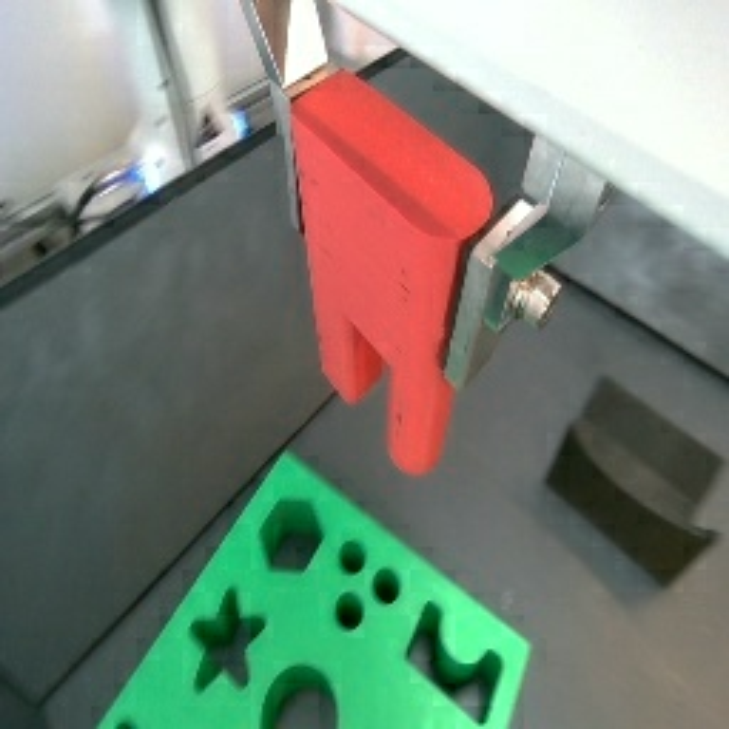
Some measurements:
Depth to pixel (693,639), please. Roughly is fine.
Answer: 36 centimeters
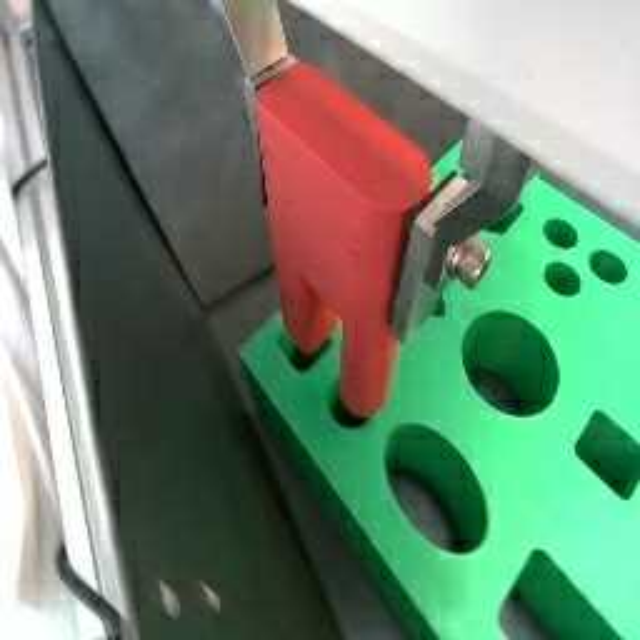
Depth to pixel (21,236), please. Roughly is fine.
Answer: 39 centimeters
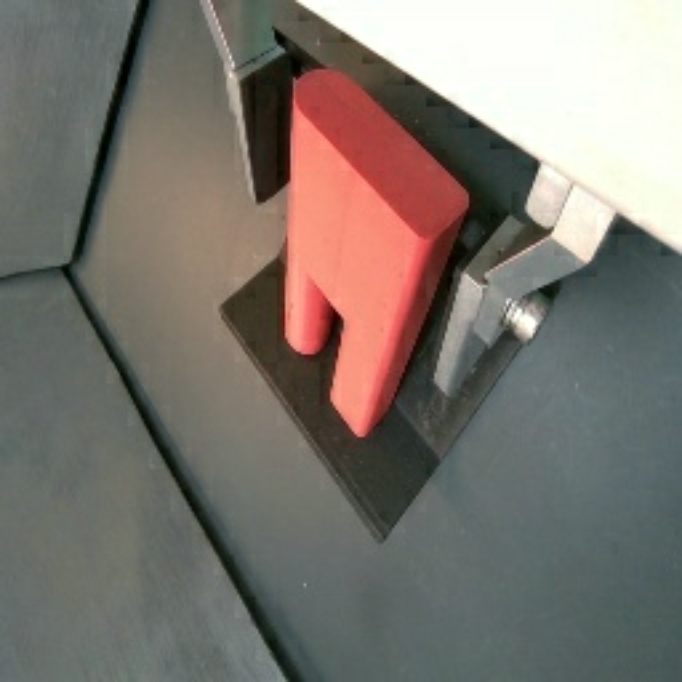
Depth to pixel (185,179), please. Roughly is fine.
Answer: 27 centimeters
